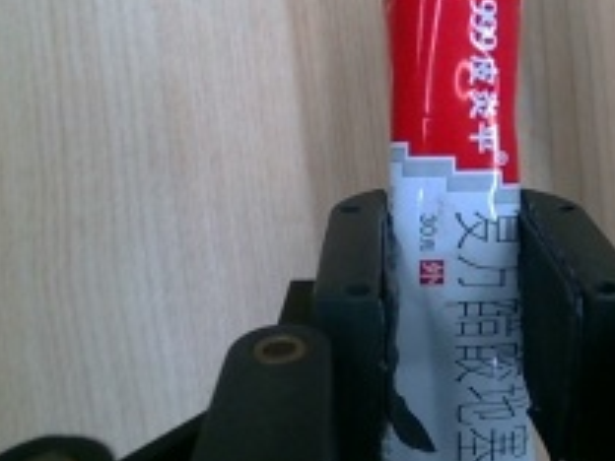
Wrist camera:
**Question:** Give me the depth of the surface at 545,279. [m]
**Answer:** 0.080 m

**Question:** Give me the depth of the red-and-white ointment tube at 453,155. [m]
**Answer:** 0.092 m

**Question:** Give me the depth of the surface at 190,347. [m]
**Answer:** 0.134 m

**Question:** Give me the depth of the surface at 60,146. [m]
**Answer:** 0.136 m

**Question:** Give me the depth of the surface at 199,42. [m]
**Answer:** 0.132 m

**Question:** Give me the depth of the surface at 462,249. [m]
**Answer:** 0.091 m

